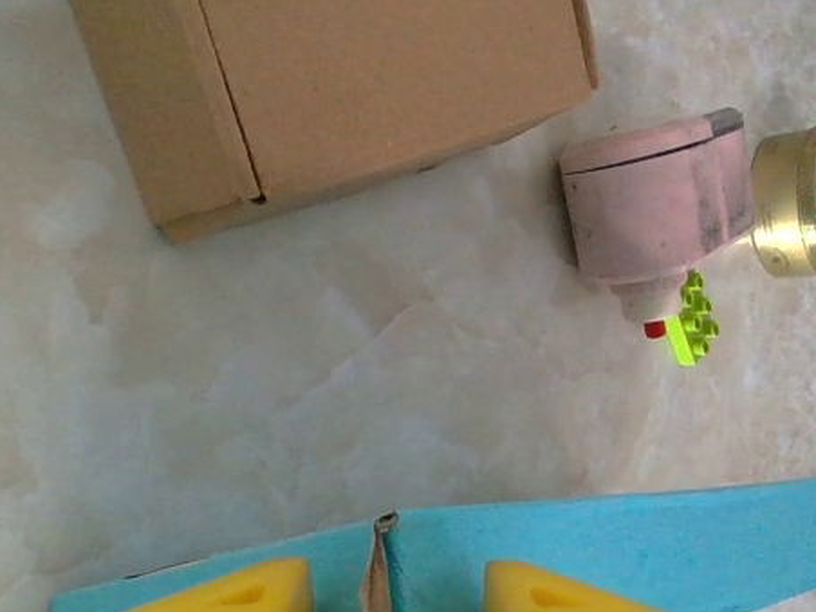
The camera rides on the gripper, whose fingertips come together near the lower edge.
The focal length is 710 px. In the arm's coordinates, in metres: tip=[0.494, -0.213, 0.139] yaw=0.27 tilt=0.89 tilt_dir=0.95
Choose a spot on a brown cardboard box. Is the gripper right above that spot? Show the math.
Brown cardboard box: at (296, 51)
Spot straight below the gripper: (396, 595)
Offset right in the picture ≈ 0.028 m (measured parallel to the ground, though from here the point appears left of the landing spot)
Offset up in the picture ≈ 0.103 m
Picture right, in the arm's axes = (cos(yaw), sin(yaw)) = (cos(0.27), sin(0.27)) = (0.964, 0.267)
Picture up, in the arm's axes = (-sin(yaw), cos(yaw)) = (-0.267, 0.964)
Move = offset right × picture right + offset up × picture up = 0.028 × (0.964, 0.267) + 0.103 × (-0.267, 0.964) = (-0.001, 0.107) m
Target = tip + move = (0.494, -0.213) + (-0.001, 0.107) = (0.493, -0.106) m
Length of the move = √((-0.001)² + 0.107²) = 0.107 m
Lined up (within 0.02 m)? 0.107 ≥ 0.02, so no
